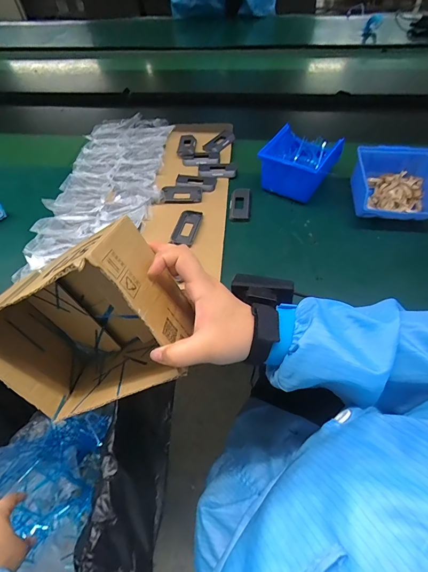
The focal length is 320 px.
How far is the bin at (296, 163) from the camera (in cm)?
58.2
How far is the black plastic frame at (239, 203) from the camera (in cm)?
56.8
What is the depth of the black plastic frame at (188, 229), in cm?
54.1
